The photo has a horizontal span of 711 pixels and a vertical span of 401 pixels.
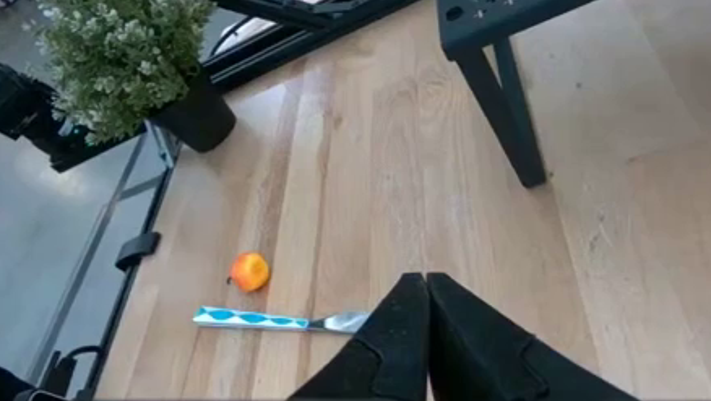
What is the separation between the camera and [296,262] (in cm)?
43.5

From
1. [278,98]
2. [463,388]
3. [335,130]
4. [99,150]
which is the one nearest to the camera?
[463,388]

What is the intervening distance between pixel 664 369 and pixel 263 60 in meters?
0.554

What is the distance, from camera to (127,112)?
0.518 meters

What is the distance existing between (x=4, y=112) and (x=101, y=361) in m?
0.438

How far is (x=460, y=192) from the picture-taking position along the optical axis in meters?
0.389

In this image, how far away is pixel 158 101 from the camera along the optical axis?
1.680 feet

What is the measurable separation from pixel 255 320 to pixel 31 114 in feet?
1.843

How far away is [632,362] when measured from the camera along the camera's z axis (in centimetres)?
26.1

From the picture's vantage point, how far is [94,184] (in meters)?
2.912

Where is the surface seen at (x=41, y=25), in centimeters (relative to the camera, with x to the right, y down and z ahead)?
(-30.1, -16.8, 50.7)

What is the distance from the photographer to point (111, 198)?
2693 millimetres

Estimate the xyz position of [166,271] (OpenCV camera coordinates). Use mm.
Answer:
(-187, 71, 524)

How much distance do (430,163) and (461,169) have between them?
31mm

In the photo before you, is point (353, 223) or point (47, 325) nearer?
point (353, 223)

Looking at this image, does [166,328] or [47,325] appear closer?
[166,328]

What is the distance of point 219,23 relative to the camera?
2.502 feet

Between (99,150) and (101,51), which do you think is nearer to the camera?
(101,51)

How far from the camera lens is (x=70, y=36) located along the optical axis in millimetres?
494

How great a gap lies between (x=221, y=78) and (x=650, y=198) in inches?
21.01

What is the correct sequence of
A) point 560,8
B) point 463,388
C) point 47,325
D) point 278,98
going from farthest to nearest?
point 47,325
point 278,98
point 560,8
point 463,388

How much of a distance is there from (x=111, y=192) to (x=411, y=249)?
2.706 metres

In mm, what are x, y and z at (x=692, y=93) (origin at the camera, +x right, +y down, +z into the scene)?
(222, -71, 335)
